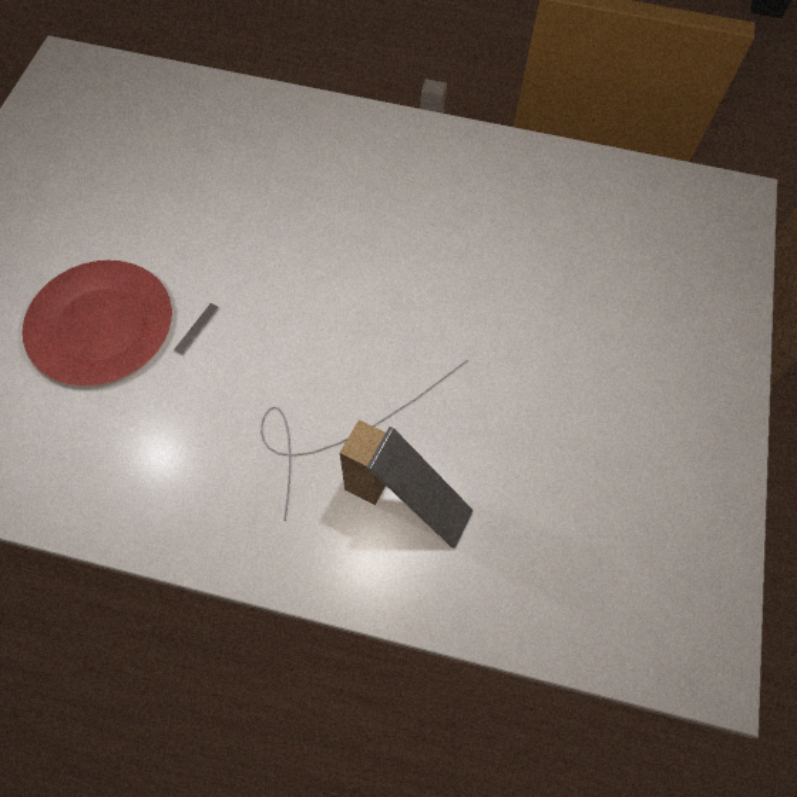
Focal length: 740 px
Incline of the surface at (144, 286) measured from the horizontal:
11°
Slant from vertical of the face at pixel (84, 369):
77°
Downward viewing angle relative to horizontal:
65°
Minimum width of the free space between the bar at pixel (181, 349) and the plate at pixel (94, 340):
2 cm
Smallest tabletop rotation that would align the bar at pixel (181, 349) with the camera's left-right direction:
61°
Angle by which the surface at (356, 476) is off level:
90°
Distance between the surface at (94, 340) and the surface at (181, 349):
15 cm
